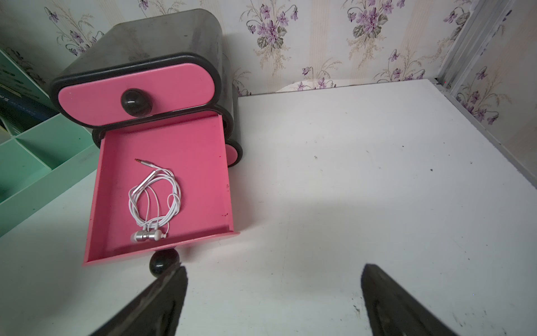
The side of the gripper that the open pink drawer @ (x=174, y=136) is on is the left.
Depth-wise, along the approach, the open pink drawer @ (x=174, y=136) lies in front of the fingers by 214 mm.
